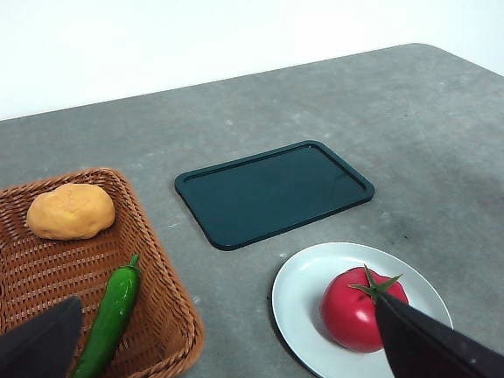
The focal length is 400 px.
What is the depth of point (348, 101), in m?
0.81
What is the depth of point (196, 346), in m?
0.33
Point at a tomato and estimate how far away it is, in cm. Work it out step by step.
Position in the image: (352, 311)
Opposite edges: (338, 344), (379, 274)
Apparent size = √((379 − 338)² + (344 − 274)²) = 81 px
True size ≈ 7.8 cm
Distance from the camera = focal length × true size ÷ apparent size = 400 × 7.8 ÷ 81 = 38.5 cm
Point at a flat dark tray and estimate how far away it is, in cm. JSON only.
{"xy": [276, 192], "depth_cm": 58.0}
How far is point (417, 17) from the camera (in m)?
1.04
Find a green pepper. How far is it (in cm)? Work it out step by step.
Position in the image: (108, 322)
Opposite edges: (91, 327), (119, 340)
Apparent size = √((119 − 91)² + (340 − 327)²) = 31 px
True size ≈ 2.8 cm
Distance from the camera = focal length × true size ÷ apparent size = 400 × 2.8 ÷ 31 = 36.1 cm
